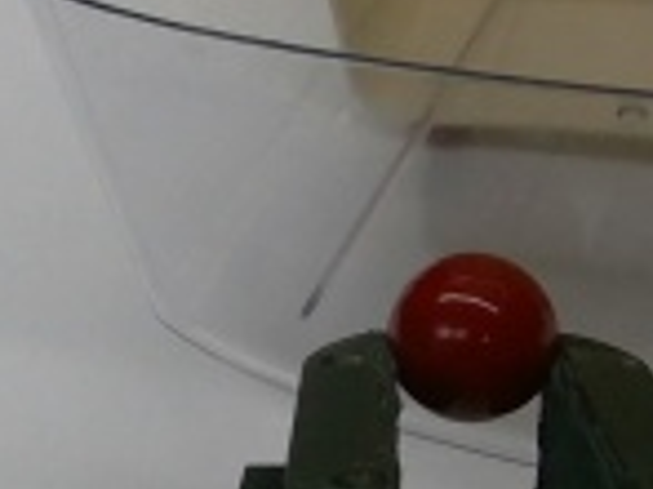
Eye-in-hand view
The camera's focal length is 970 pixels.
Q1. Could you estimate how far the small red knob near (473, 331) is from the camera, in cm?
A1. 10.3 centimeters

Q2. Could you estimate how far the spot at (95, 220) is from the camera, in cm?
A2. 24.0 centimeters

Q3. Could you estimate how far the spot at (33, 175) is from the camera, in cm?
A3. 25.6 centimeters

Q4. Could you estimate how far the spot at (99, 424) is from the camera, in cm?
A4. 20.2 centimeters

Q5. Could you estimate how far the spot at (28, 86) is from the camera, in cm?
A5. 27.9 centimeters

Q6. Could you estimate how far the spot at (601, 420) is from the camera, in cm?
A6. 8.5 centimeters

